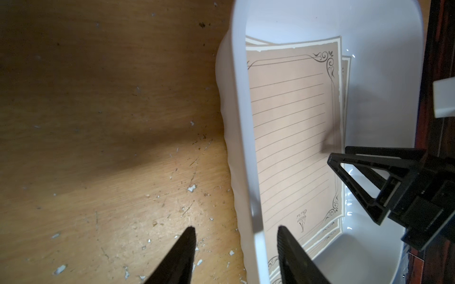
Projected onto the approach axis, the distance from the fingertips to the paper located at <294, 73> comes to 0.130 meters.
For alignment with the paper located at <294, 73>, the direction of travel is right.
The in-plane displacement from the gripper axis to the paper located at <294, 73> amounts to 0.069 meters to the right and 0.073 meters up.
